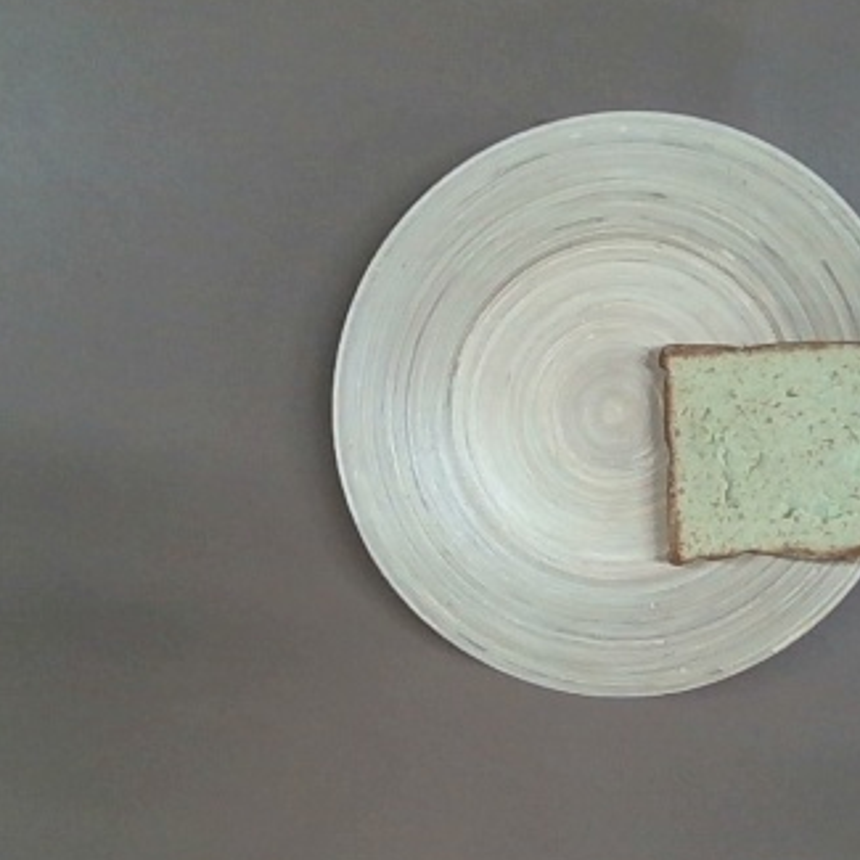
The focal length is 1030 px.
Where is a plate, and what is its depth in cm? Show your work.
Position in the image: (501, 408)
Opposite edges: (560, 688), (669, 114)
Apparent span = sqrt((669 - 560)^2 + (688 - 114)^2) = 584 px
Actual span: about 30.2 cm
Distance = focal length * actual span / apparent span = 1030 * 30.2 / 584 = 53.3 cm
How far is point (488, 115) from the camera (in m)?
0.55
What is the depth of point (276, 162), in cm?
54.8
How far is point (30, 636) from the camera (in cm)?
59.2
